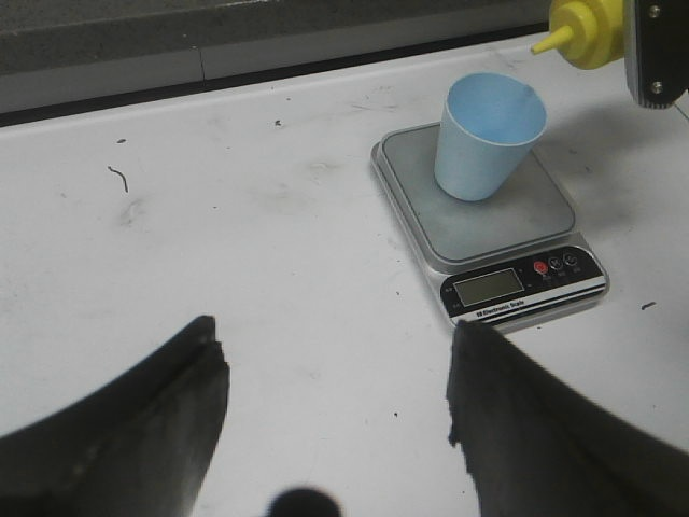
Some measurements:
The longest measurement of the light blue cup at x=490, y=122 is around four inches.
